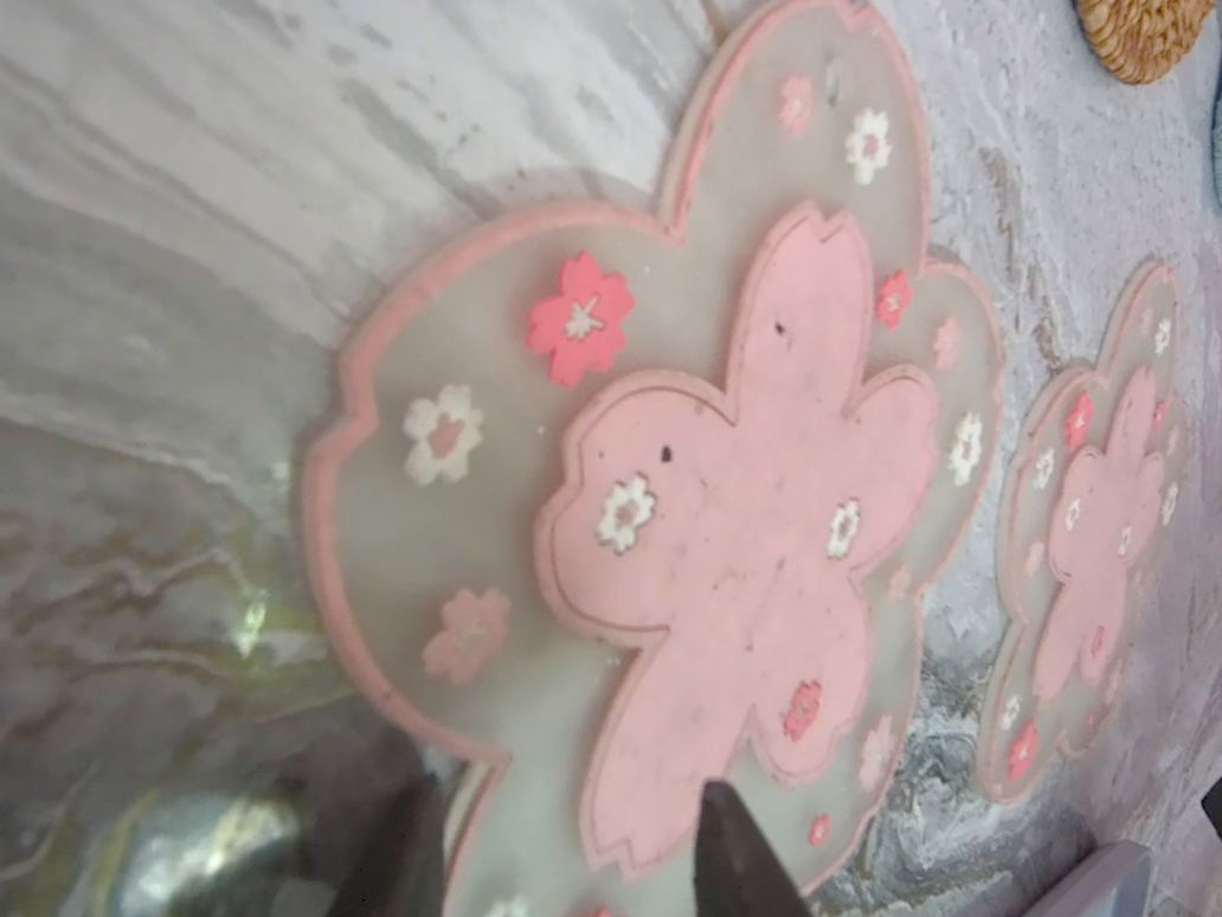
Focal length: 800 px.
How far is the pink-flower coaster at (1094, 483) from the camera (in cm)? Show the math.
Actual size ≈ 15.1 cm
Edges: (1019, 798), (1146, 265)
Apparent size = sqrt((1146 - 1019)^2 + (798 - 265)^2) = 548 px
Distance from the camera = focal length * actual size / apparent size = 800 * 15.1 / 548 = 22.0 cm
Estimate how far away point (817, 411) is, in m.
0.135
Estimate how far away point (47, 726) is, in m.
0.069
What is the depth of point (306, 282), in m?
0.077
